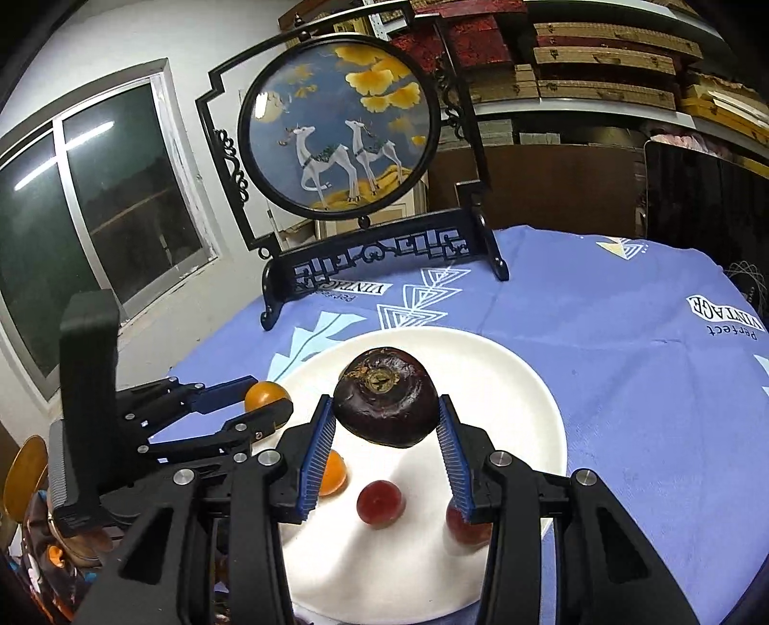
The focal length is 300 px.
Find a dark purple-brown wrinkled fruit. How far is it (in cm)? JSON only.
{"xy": [385, 396], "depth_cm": 11.2}
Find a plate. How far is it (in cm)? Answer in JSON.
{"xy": [523, 384], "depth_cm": 21.0}
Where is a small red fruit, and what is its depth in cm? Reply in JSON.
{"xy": [379, 503], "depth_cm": 16.2}
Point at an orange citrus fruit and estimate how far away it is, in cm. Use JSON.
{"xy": [267, 393], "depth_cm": 19.1}
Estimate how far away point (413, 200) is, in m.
1.138
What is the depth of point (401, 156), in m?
0.375
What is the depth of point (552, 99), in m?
0.663
